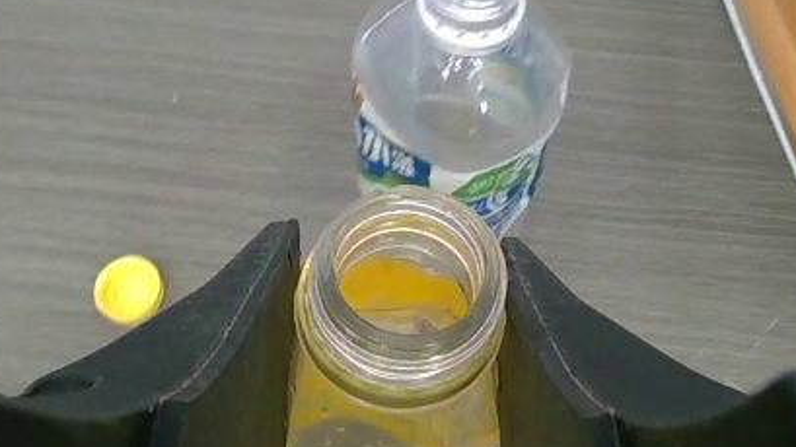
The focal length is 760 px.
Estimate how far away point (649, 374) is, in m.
0.08
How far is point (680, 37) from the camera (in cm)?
44.5
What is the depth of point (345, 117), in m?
0.42
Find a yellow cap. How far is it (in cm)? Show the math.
Location: (127, 282)
Edge pixels: (94, 289), (164, 289)
Size in pixels = 164 − 94 = 70 px
Actual size ≈ 3.4 cm
Depth = focal length × actual size / size in pixels = 760 × 3.4 / 70 = 36.9 cm
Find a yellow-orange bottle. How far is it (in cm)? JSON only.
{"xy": [399, 298], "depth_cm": 13.3}
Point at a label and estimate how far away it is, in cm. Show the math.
Location: (499, 191)
Edge pixels: (359, 154), (534, 191)
Size in pixels = √((534 − 359)² + (191 − 154)²) = 179 px
Actual size ≈ 6.5 cm
Depth = focal length × actual size / size in pixels = 760 × 6.5 / 179 = 27.6 cm
